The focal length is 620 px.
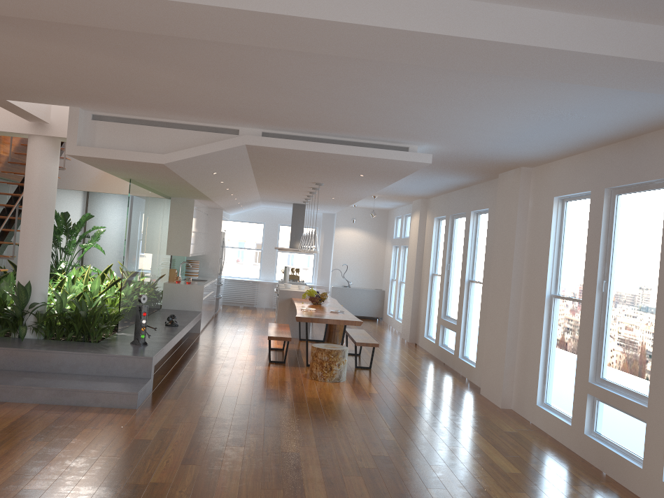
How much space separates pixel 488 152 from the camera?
620cm

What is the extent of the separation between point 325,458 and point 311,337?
6443mm

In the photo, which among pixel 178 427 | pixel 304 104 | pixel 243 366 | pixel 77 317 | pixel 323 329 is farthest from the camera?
pixel 323 329

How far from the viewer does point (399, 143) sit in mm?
6122

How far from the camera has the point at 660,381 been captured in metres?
4.35

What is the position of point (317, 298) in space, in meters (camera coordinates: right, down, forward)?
(-0.23, 0.79, 9.89)

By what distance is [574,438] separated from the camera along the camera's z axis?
547cm

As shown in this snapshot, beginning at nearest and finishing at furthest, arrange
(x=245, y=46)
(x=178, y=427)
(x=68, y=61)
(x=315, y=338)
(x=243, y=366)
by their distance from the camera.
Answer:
1. (x=245, y=46)
2. (x=68, y=61)
3. (x=178, y=427)
4. (x=243, y=366)
5. (x=315, y=338)

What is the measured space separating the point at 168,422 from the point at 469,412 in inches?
124

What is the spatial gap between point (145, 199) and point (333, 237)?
7571 mm

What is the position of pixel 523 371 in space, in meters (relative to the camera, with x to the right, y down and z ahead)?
(2.07, 1.32, 6.68)

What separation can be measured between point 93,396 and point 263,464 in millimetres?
2017

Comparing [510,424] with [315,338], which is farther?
[315,338]

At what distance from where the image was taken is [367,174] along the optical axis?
730 centimetres

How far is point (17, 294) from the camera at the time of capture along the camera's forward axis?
6753 mm

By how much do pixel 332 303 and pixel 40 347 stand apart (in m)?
5.16

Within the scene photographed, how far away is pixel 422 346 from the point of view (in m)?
11.0

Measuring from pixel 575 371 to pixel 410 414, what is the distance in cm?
167

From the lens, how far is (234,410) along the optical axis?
19.4 ft

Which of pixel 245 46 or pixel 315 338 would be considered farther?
pixel 315 338

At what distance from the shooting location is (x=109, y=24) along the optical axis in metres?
3.10

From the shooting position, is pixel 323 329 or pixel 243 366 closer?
pixel 243 366

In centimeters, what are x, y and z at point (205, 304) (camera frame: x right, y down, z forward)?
(-225, 99, 1107)
